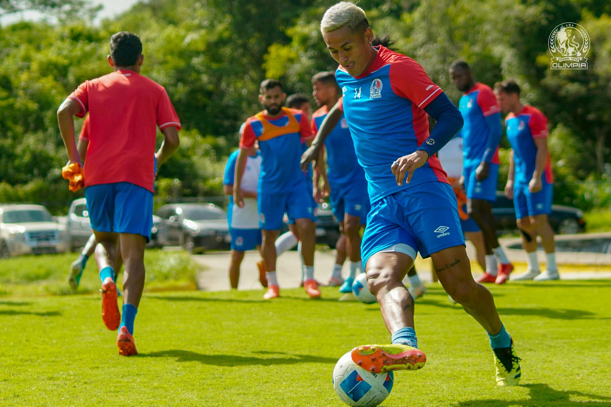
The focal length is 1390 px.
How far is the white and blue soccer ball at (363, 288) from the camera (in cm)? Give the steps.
Edges: (359, 274), (370, 303)
Physical span ≈ 25.0 cm
Span in pixels = √((370 − 359)² + (303 − 274)²) = 31 px
Depth = focal length × physical span / span in pixels = 1390 × 25.0 / 31 = 1121.0 cm
